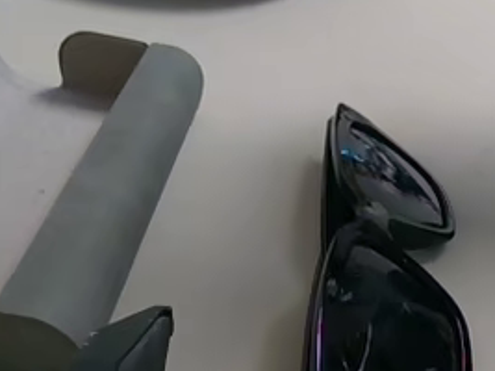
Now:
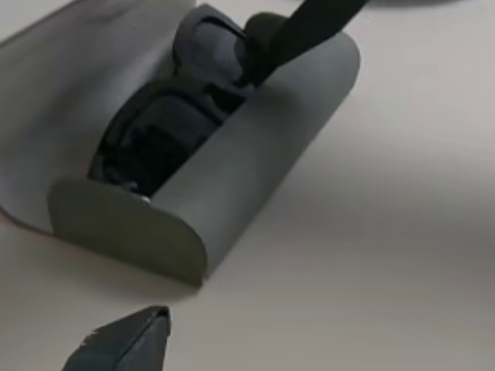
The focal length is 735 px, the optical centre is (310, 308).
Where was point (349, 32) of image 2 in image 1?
[183, 47]
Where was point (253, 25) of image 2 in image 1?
[69, 49]
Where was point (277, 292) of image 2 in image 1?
out of view
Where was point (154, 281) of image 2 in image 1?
out of view
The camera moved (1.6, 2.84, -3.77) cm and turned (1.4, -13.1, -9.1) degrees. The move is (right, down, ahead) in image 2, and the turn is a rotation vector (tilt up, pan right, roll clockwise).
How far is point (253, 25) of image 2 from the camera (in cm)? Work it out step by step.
In image 1: (69, 49)
Lens distortion: small
Corrected for the turn = (69, 49) rotated by (-1.4, 13.1, 9.1) degrees = (285, 59)
Parallax in y = 59 - 25 = 34 px
Pixels from centre = 59 - 308 = -249 px
Depth = (focal length * move down - pixels from centre * move ahead) / parallax = (735 * 2.84 - (-249) * (-3.77)) / 34 = (2087.4 - 938.73) / 34 = 1148.67 / 34 = 33.8 cm
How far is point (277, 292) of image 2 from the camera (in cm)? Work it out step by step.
In image 1: out of view, so can't triangulate
Estimated depth ≈ 25.5 cm
